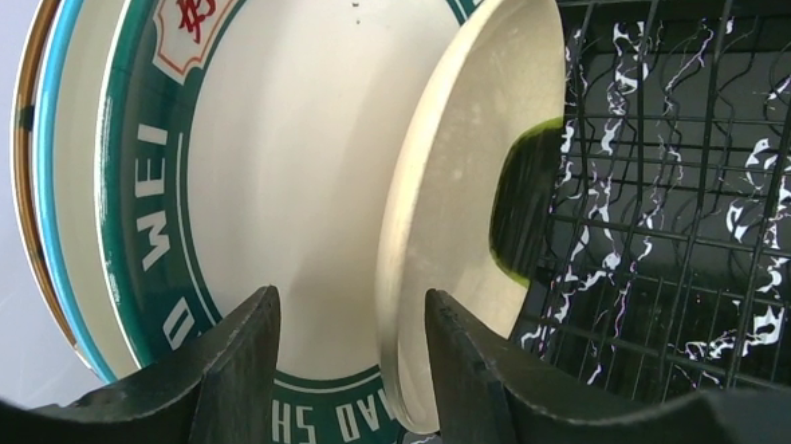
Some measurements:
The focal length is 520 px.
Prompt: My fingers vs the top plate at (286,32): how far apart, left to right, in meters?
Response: 0.020 meters to the left

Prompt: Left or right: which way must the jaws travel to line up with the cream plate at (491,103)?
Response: right

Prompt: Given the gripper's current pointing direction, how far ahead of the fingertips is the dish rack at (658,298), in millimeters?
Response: roughly 132 millimeters

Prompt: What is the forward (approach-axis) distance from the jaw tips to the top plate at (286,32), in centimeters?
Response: roughly 5.4 centimeters

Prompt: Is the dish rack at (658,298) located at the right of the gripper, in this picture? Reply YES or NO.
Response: YES

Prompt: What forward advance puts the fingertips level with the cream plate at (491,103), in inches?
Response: roughly 3.1 inches

